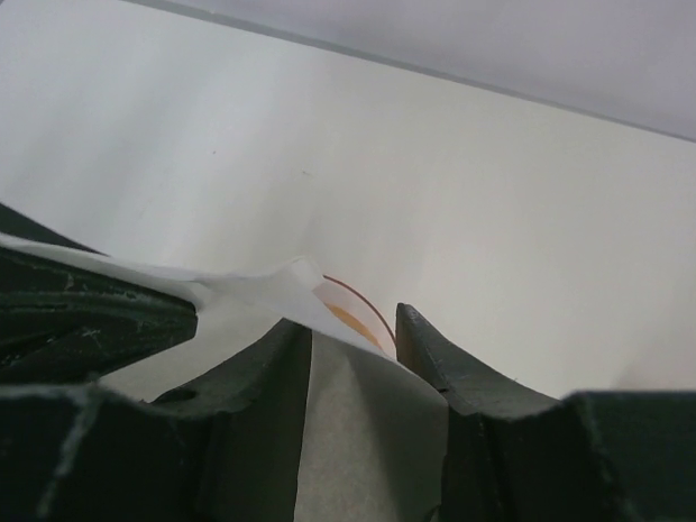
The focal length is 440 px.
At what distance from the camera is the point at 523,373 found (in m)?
0.410

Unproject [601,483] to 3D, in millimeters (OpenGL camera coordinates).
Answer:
(18, -16, -31)

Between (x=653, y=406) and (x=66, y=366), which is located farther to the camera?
(x=66, y=366)

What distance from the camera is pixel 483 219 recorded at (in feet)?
1.530

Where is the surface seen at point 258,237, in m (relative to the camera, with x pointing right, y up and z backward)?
(-0.091, 0.024, -0.453)

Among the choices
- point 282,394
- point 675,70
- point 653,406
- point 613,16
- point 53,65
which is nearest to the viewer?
point 653,406

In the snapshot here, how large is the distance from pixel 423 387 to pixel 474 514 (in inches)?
1.13

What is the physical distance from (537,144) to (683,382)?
28.7 centimetres

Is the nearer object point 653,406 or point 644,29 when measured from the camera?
point 653,406

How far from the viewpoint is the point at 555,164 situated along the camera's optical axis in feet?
1.614

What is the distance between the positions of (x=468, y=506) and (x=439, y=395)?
18mm

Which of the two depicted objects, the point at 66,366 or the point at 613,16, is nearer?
the point at 66,366

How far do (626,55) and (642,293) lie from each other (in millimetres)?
246

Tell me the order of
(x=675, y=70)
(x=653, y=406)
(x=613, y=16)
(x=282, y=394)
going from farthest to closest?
(x=675, y=70)
(x=613, y=16)
(x=282, y=394)
(x=653, y=406)

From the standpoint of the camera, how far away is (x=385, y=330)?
421 mm

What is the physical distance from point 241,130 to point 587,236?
39.7cm

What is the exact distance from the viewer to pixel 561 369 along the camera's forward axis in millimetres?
411

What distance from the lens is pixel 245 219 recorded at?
46.1 cm

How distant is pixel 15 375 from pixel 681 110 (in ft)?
2.053

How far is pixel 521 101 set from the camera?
0.520 metres

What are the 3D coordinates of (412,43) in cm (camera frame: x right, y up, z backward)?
(7.6, 25.8, -51.9)

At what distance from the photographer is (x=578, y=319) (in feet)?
1.408

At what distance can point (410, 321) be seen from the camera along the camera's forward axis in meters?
0.123
